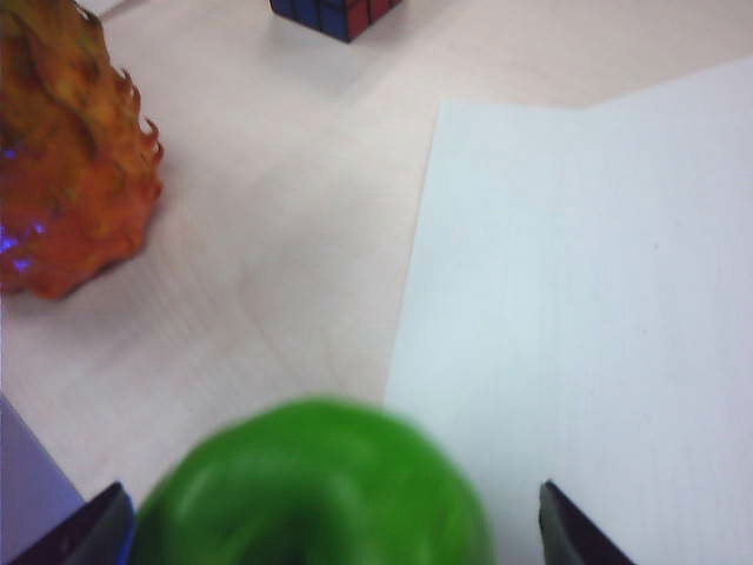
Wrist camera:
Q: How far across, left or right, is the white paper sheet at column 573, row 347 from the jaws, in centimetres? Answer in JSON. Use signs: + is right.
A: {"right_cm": 7.4}
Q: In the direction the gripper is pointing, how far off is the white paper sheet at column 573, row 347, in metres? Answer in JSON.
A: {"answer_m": 0.088}
